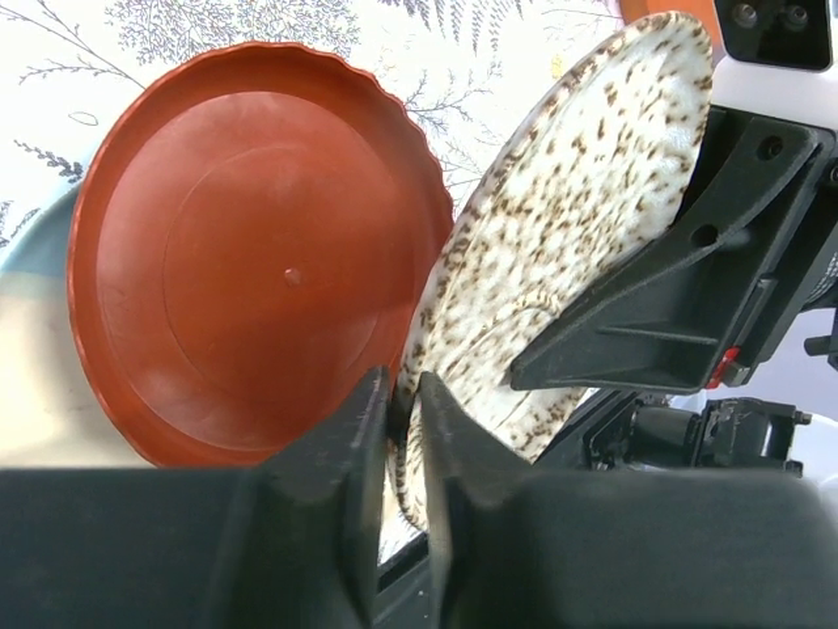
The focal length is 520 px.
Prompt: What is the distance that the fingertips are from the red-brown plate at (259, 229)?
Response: 9.5 centimetres

